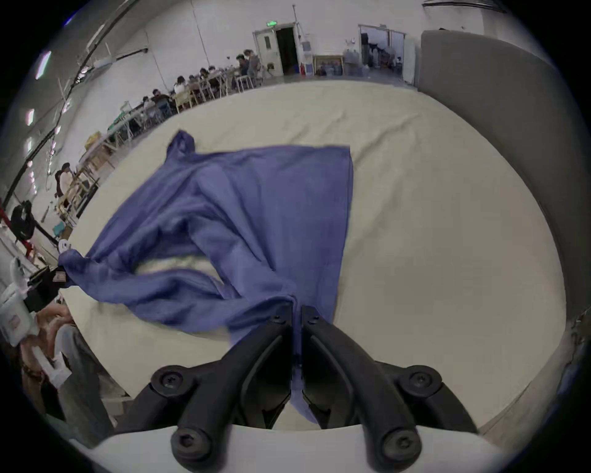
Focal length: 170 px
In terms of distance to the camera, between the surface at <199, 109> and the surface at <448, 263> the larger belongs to the surface at <199, 109>.
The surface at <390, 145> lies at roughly 283 mm from the camera.
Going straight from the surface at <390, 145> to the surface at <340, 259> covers 269 mm.
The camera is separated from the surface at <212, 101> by 891 mm.
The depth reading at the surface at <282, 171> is 261 mm.
